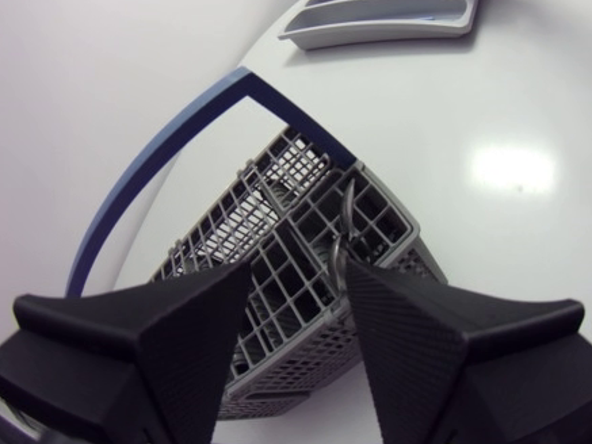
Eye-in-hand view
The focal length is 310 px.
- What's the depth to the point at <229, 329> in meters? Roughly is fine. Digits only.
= 0.10
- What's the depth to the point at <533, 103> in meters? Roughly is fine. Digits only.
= 0.23
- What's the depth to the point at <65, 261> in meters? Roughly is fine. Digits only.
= 0.53
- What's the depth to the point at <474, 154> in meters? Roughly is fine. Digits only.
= 0.25
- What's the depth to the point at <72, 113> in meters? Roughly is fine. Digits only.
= 0.48
